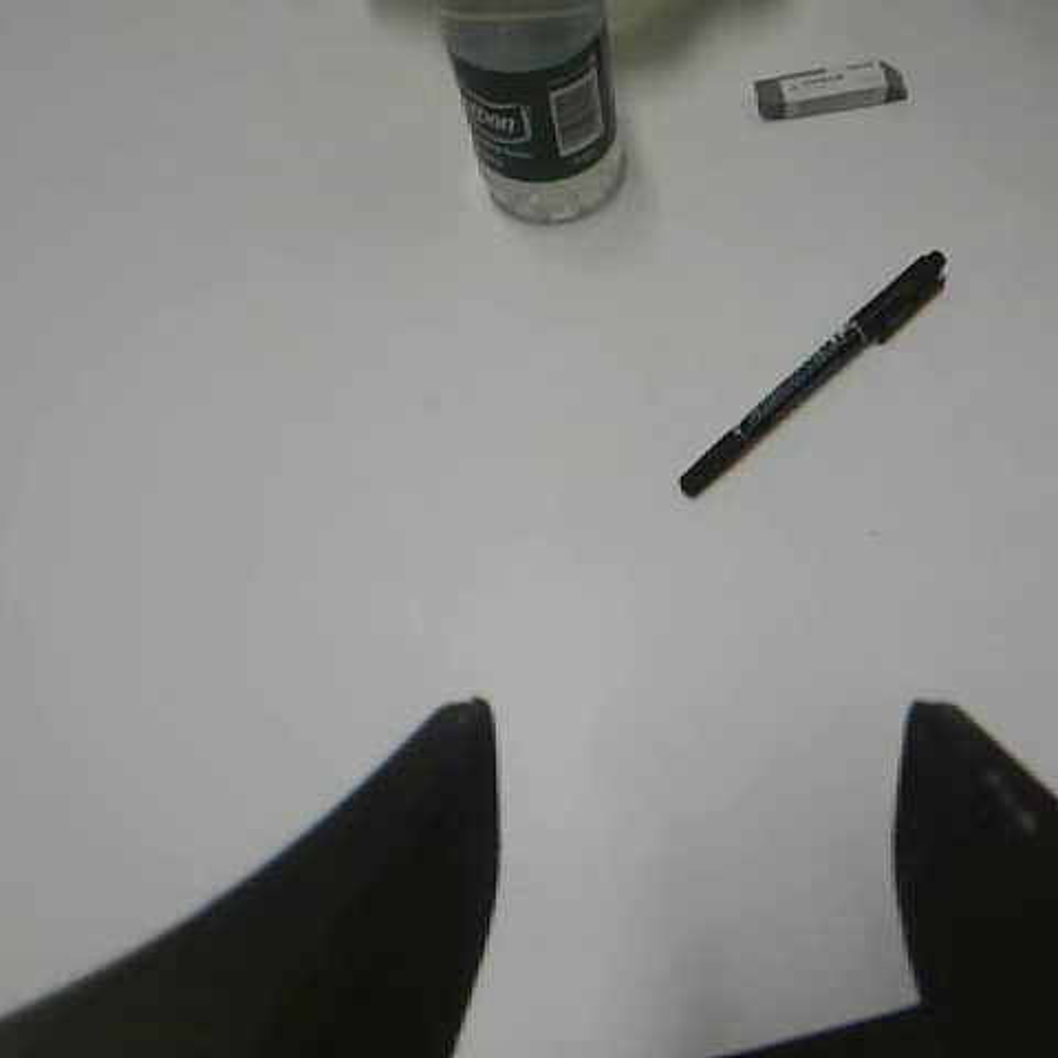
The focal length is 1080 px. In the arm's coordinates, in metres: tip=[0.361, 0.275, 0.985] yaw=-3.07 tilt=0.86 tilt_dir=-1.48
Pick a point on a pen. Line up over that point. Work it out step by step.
Pen: pixel (812, 378)
Where the gripper would land: (690, 972)
Error right in the picture ≈ 0.043 m
Error up in the picture ≈ 0.194 m
Picture right, in the arm's axes = (cos(yaw), sin(yaw)) = (cos(-3.07), sin(-3.07)) = (-0.997, -0.072)
Picture up, in the arm's axes = (-sin(yaw), cos(yaw)) = (0.072, -0.997)
Move = error right * picture right + error up * picture up = 0.043 * (-0.997, -0.072) + 0.194 * (0.072, -0.997) = (-0.029, -0.197) m
Target = tip + move = (0.361, 0.275) + (-0.029, -0.197) = (0.332, 0.078) m
Length of the move = sqrt((-0.029)^2 + (-0.197)^2) = 0.199 m
Lined up already (within 0.02 m)? 0.199 >= 0.02, so no
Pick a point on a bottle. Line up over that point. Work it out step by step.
Bottle: pixel (536, 111)
Where the gripper would land: (690, 972)
Error right in the picture ≈ -0.056 m
Error up in the picture ≈ 0.274 m
Picture right, in the arm's axes = (cos(yaw), sin(yaw)) = (cos(-3.07), sin(-3.07)) = (-0.997, -0.072)
Picture up, in the arm's axes = (-sin(yaw), cos(yaw)) = (0.072, -0.997)
Move = error right * picture right + error up * picture up = -0.056 * (-0.997, -0.072) + 0.274 * (0.072, -0.997) = (0.076, -0.269) m
Target = tip + move = (0.361, 0.275) + (0.076, -0.269) = (0.437, 0.006) m
Length of the move = sqrt(0.076^2 + (-0.269)^2) = 0.280 m
Lined up already (within 0.02 m)? 0.280 >= 0.02, so no
